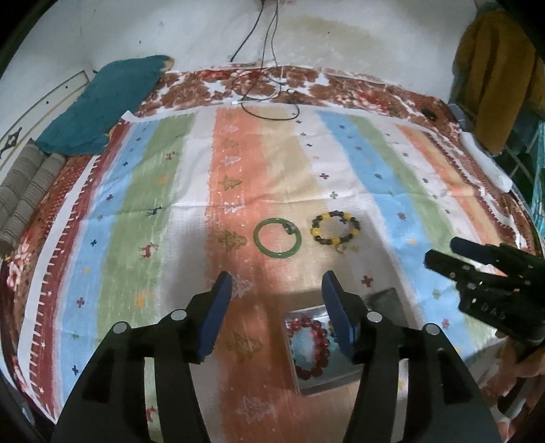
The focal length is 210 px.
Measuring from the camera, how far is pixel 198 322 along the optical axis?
7.3 centimetres

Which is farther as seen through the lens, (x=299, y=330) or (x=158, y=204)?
(x=158, y=204)

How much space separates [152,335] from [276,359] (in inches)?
7.71

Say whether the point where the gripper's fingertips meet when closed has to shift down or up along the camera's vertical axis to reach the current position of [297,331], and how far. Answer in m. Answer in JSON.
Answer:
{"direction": "down", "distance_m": 0.068}

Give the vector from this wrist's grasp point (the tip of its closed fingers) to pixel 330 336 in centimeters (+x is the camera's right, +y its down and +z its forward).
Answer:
(5.5, 7.7, 5.5)

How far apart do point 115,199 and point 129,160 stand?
0.13 meters

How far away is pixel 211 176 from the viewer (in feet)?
1.26

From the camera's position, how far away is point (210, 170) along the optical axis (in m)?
0.39

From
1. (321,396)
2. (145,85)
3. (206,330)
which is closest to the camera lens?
(206,330)

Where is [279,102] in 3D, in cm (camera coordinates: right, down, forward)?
(0.9, -41.9, 62.8)

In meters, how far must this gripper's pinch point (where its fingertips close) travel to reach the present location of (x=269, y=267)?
0.16

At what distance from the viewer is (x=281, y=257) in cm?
30.1

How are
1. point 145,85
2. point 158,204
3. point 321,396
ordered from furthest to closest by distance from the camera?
point 145,85 > point 158,204 > point 321,396

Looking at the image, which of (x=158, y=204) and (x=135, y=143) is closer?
(x=158, y=204)

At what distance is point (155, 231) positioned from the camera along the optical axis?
30.1 centimetres

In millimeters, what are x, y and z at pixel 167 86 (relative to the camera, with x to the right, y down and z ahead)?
(-452, -574, 637)

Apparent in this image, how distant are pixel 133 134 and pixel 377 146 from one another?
72.6cm

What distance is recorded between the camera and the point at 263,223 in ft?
1.09

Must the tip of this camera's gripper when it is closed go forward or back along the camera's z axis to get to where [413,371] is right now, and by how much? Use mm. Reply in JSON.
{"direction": "back", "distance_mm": 80}

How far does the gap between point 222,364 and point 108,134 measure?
0.68m

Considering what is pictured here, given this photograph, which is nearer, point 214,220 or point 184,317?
point 184,317

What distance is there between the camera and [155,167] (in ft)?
1.29

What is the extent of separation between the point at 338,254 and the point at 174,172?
1.149ft

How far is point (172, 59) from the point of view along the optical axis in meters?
0.65

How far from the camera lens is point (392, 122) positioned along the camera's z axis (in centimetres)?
67.3

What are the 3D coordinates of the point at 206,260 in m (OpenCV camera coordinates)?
(-0.099, 0.049, 0.281)

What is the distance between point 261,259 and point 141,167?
35.2 centimetres
